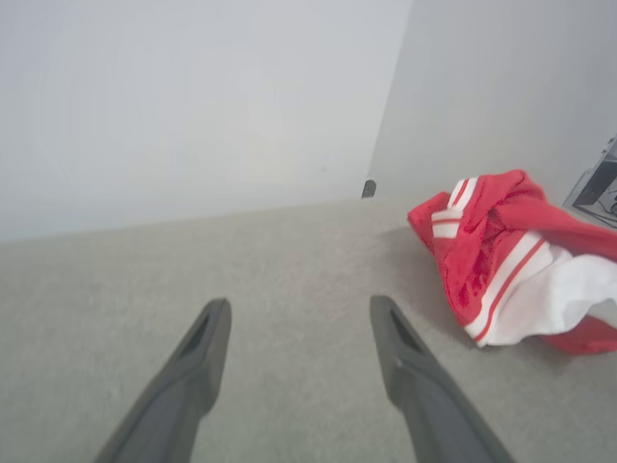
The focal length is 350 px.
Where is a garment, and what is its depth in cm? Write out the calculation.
Location: (546, 276)
Edge pixels: (493, 345), (573, 218)
Size in the image = sqrt((573 - 493)^2 + (345 - 218)^2) = 150 px
Real size ≈ 10.1 cm
Depth = focal length * real size / size in the image = 350 * 10.1 / 150 = 23.6 cm
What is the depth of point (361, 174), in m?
0.677
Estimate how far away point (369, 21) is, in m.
0.497
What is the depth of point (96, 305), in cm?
22.9
